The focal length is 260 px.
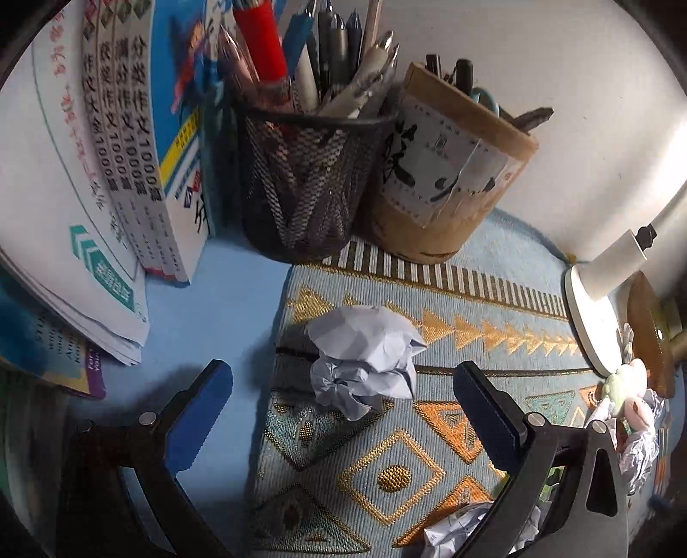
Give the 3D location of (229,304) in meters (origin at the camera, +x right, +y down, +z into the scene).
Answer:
(-0.064, 0.010, 0.143)

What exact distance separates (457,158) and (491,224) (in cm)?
15.9

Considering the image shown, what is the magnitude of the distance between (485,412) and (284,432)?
3.58 inches

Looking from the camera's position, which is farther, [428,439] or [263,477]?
[428,439]

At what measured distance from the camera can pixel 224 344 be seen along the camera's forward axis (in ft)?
0.428

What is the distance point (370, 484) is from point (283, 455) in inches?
1.81

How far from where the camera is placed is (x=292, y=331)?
0.143 metres

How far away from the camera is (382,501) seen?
100 mm

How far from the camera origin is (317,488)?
99mm

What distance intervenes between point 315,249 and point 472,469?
169mm

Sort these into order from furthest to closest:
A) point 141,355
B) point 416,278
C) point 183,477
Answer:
point 416,278, point 141,355, point 183,477

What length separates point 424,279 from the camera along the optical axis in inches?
7.33

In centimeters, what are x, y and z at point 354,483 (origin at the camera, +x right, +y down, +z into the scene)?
(0.7, 9.7, 10.3)

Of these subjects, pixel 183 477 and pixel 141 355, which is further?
pixel 141 355

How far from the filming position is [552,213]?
23.7cm

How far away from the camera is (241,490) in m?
0.091

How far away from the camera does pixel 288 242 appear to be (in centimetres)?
15.6

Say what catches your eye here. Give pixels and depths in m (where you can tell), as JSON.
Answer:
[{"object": "crumpled paper ball", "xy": [365, 356], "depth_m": 0.102}, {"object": "patterned mat", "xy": [430, 472], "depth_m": 0.112}, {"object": "black mesh pen cup", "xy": [309, 180]}]
